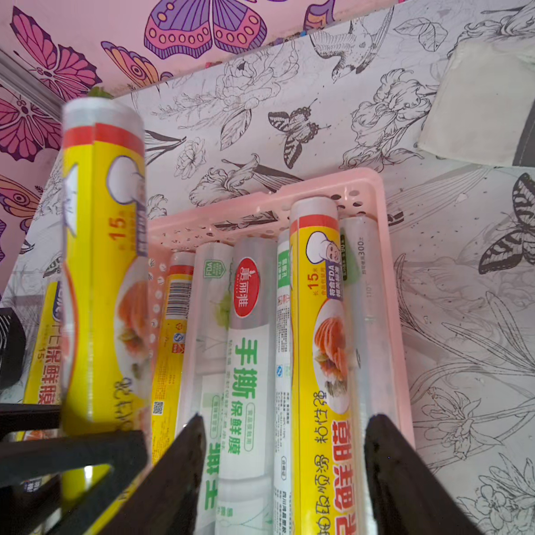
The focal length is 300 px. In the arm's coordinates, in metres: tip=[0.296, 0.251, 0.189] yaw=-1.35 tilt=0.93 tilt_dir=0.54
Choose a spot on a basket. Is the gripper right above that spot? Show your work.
Basket: pixel (376, 195)
Going straight down, the gripper lands at: (363, 416)
Gap right in the image ≈ 0.028 m
Gap up in the image ≈ 0.138 m
Image right, in the arm's axes = (cos(yaw), sin(yaw)) = (cos(-1.35), sin(-1.35)) = (0.219, -0.976)
Image up, in the arm's axes = (-sin(yaw), cos(yaw)) = (0.976, 0.219)
Move = gap right · image right + gap up · image up = 0.028 · (0.219, -0.976) + 0.138 · (0.976, 0.219) = (0.141, 0.003) m
Goal = tip + move = (0.296, 0.251) + (0.141, 0.003) = (0.437, 0.254) m
Length of the move = √(0.141² + 0.003²) = 0.141 m
Lined up (within 0.02 m)? 0.141 ≥ 0.02, so no
